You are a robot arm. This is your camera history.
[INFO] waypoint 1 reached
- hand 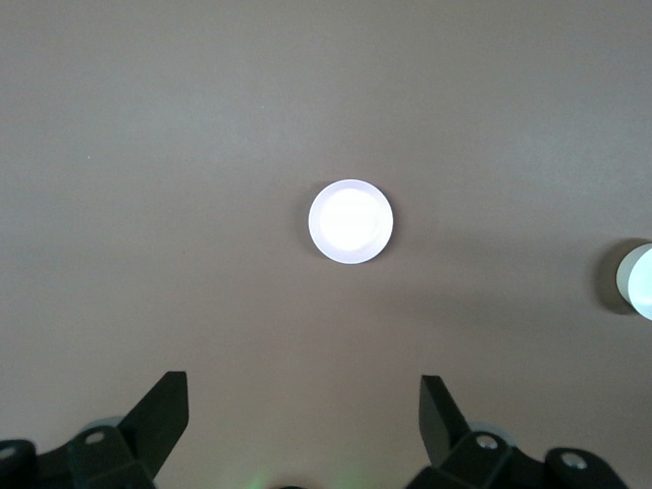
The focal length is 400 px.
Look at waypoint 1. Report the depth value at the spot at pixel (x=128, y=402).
roughly 0.680 m

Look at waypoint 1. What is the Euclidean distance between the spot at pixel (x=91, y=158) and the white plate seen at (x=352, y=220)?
roughly 0.419 m

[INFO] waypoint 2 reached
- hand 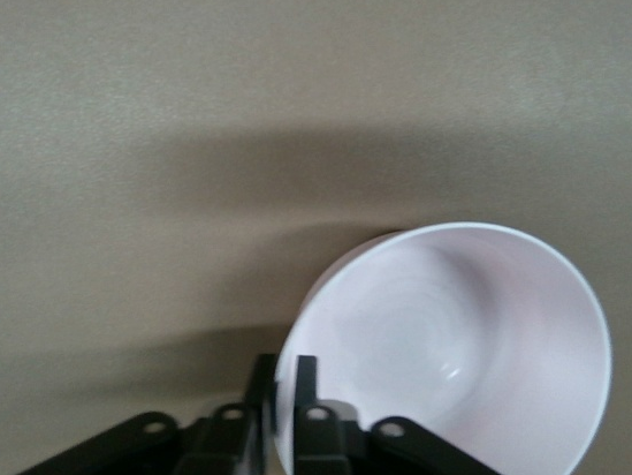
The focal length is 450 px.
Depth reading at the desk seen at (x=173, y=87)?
roughly 0.160 m

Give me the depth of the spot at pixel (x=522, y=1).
roughly 0.173 m

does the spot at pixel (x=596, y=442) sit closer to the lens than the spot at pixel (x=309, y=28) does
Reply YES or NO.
NO

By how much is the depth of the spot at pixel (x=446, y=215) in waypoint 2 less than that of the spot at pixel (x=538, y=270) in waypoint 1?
0.412 m

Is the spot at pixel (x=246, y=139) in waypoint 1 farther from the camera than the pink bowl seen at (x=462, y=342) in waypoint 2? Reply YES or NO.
YES

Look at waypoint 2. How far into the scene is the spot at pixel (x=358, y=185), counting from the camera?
roughly 0.177 m

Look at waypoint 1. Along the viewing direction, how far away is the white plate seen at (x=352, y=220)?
roughly 0.593 m

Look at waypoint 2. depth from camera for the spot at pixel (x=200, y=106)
roughly 0.163 m

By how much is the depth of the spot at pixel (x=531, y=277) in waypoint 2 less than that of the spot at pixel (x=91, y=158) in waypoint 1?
0.455 m

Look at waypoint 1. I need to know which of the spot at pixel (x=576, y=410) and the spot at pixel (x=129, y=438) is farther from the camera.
the spot at pixel (x=576, y=410)

